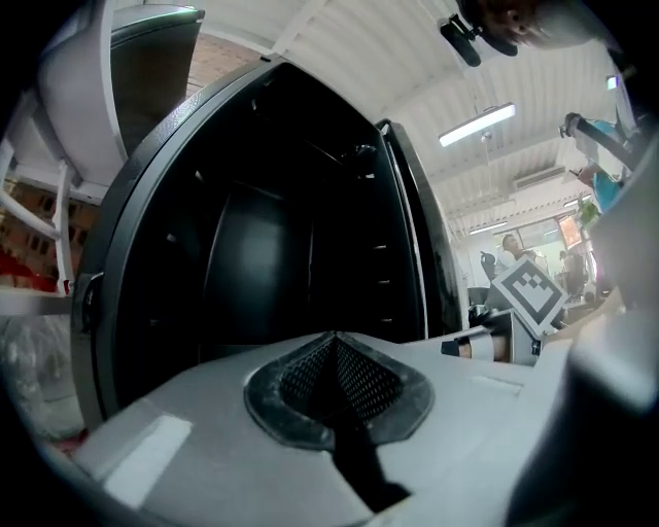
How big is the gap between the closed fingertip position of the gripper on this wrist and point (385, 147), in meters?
0.438

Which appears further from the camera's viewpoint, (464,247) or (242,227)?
(464,247)

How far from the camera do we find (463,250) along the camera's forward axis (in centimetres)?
400.1

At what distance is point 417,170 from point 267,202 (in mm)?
412

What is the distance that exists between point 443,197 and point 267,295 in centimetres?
418.9

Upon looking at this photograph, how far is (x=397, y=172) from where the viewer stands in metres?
0.312

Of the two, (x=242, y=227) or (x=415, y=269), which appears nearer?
(x=415, y=269)

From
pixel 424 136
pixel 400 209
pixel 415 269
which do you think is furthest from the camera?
pixel 424 136

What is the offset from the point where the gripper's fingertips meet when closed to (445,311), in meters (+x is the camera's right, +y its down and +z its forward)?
(0.168, 0.029, 0.091)

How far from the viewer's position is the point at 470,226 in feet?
12.489

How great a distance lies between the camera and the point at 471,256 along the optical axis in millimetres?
3790

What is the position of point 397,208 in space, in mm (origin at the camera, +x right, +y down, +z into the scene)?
(133, -99, 288)

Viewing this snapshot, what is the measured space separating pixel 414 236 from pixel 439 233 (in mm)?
44

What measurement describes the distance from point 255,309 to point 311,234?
287mm

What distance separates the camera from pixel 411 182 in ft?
0.928

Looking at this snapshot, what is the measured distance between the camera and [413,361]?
0.208 feet

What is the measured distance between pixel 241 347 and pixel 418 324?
370 millimetres

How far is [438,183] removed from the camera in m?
2.715

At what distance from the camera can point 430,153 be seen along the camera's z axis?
2104 mm

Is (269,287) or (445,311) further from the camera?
(269,287)

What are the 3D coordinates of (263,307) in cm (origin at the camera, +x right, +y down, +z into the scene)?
(-17.1, 12.4, 36.3)

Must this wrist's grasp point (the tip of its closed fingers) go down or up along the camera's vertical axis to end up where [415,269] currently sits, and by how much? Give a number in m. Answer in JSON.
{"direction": "up", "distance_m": 0.035}

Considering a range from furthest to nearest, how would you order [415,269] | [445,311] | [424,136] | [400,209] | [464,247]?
[464,247]
[424,136]
[400,209]
[415,269]
[445,311]

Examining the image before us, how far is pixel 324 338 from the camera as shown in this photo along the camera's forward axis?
0.098 metres

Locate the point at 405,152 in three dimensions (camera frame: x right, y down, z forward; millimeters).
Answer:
(177, -251, 308)

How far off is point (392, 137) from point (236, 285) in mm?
555

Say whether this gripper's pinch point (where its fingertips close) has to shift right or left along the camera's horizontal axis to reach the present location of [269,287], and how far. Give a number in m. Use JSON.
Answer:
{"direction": "left", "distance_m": 0.169}
